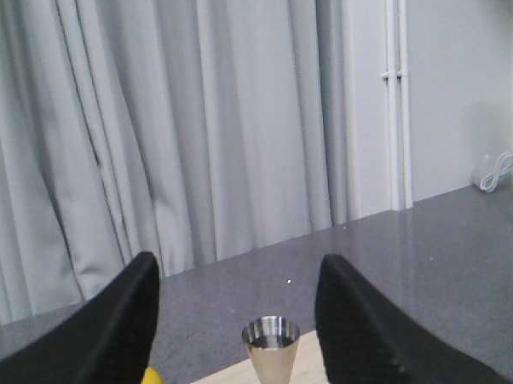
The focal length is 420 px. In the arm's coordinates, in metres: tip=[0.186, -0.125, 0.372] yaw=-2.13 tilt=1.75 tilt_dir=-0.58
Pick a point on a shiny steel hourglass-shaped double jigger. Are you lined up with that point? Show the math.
Shiny steel hourglass-shaped double jigger: pixel (271, 336)
Where the gripper would land, going straight down: below the image
Offset right in the image: about 0.023 m
Offset up in the image: about 0.203 m
Image right, in the arm's axes = (cos(yaw), sin(yaw)) = (cos(-2.13), sin(-2.13)) = (-0.531, -0.848)
Image up, in the arm's axes = (-sin(yaw), cos(yaw)) = (0.848, -0.531)
Move = offset right * image right + offset up * image up = 0.023 * (-0.531, -0.848) + 0.203 * (0.848, -0.531) = (0.160, -0.127) m
Target = tip + move = (0.186, -0.125) + (0.160, -0.127) = (0.346, -0.252) m
Length of the move = sqrt(0.160^2 + (-0.127)^2) = 0.204 m
Lined up (within 0.02 m)? 0.204 >= 0.02, so no
